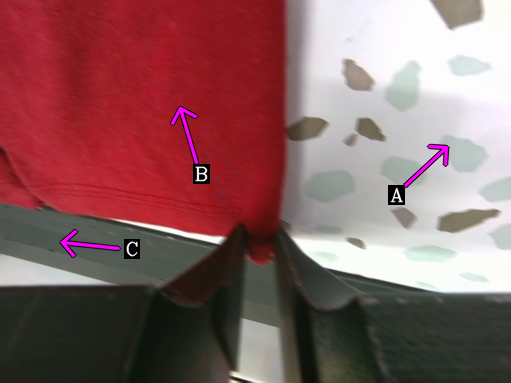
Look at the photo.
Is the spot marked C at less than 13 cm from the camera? No
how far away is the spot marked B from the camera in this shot In camera coordinates, the spot marked B has a depth of 9.8 cm.
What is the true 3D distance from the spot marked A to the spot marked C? In the real scene, the spot marked A and the spot marked C are separated by 25.0 cm, point to point.
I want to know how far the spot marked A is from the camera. The spot marked A appears at a camera distance of 9.0 cm.
